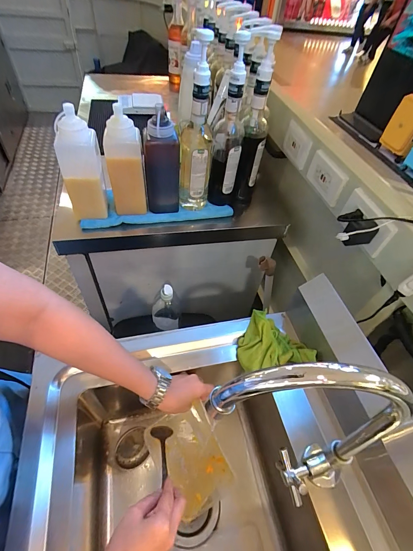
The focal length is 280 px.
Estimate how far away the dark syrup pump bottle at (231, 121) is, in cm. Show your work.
Opposite edges: (237, 32), (222, 205)
Physical size ≈ 42.9 cm
Size in the image = √((237 − 222)² + (205 − 32)²) = 174 px
Distance from the camera = focal length × physical size ÷ size in the image = 280 × 42.9 ÷ 174 = 69.0 cm
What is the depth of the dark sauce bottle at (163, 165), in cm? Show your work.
Opposite edges: (161, 104), (161, 213)
Physical size ≈ 26.0 cm
Size in the image = 213 − 104 = 109 px
Distance from the camera = focal length × physical size ÷ size in the image = 280 × 26.0 ÷ 109 = 66.8 cm
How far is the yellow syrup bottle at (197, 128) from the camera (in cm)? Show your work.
Opposite edges: (197, 29), (194, 210)
Physical size ≈ 41.1 cm
Size in the image = √((197 − 194)² + (210 − 29)²) = 181 px
Distance from the camera = focal length × physical size ÷ size in the image = 280 × 41.1 ÷ 181 = 63.6 cm
